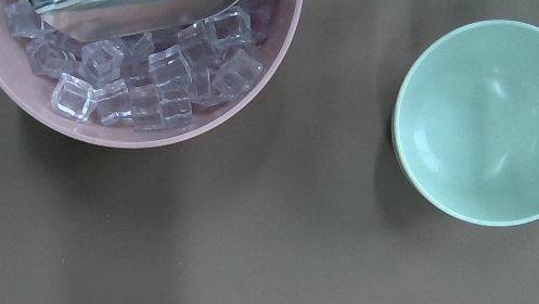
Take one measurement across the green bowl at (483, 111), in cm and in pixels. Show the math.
True size ~ 13.1 cm
Opposite edges: (482, 22), (482, 224)
Size in pixels = 224 - 22 = 202 px
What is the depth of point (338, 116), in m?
0.381
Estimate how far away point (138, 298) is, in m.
0.384
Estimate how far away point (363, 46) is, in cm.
38.1
